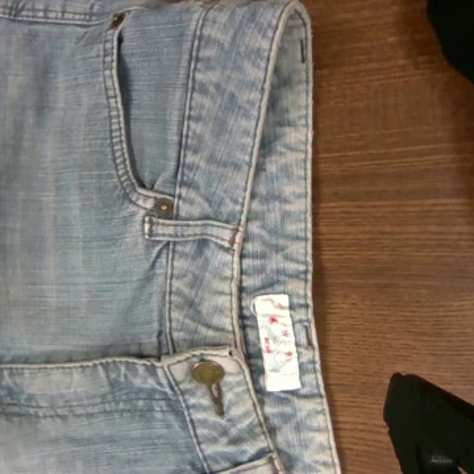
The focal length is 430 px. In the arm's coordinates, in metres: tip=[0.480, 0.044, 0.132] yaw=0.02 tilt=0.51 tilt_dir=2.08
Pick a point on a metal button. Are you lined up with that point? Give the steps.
Metal button: pixel (207, 373)
Where the gripper would land: (259, 304)
Gap right in the image ≈ -0.027 m
Gap up in the image ≈ -0.036 m
Image right, in the arm's axes = (cos(yaw), sin(yaw)) = (cos(0.02), sin(0.02)) = (1.000, 0.020)
Image up, in the arm's axes = (-sin(yaw), cos(yaw)) = (-0.020, 1.000)
Move = gap right · image right + gap up · image up = -0.027 · (1.000, 0.020) + (-0.036) · (-0.020, 1.000) = (-0.026, -0.037) m
Goal = tip + move = (0.480, 0.044) + (-0.026, -0.037) = (0.454, 0.007) m
Distance to move = √((-0.026)² + (-0.037)²) = 0.045 m
Lined up (within 0.02 m)? 0.045 ≥ 0.02, so no
